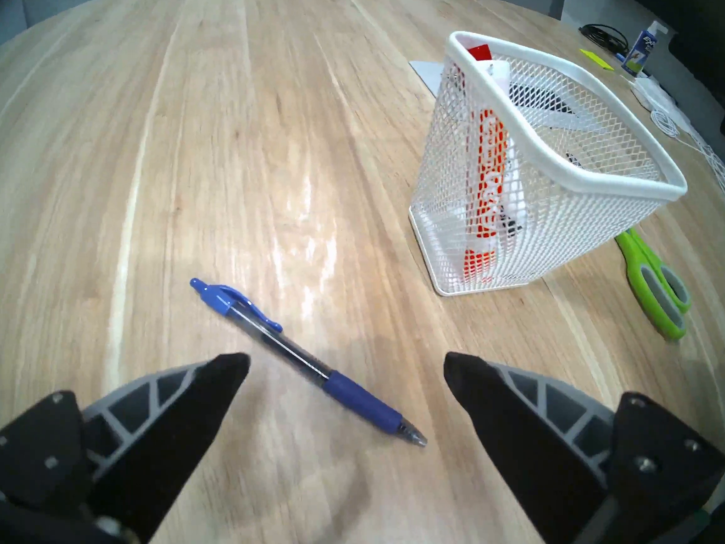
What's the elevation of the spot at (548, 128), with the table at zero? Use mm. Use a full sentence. Measured up from the table, the spot at (548, 128) is at 73mm.
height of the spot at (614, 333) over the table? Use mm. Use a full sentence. The spot at (614, 333) is 0mm above the table.
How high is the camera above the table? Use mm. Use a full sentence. The camera is 155mm above the table.
